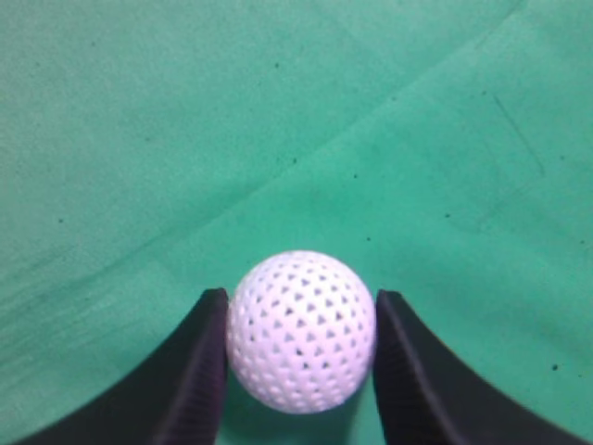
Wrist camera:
Q1. width of the ball? Report lengths in centimetres. Reply in plain English.
A1. Edge to edge, the ball spans 3.4 cm.

